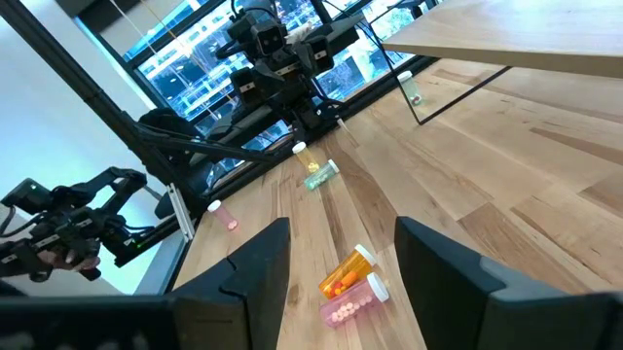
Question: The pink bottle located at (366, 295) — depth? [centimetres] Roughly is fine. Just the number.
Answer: 30

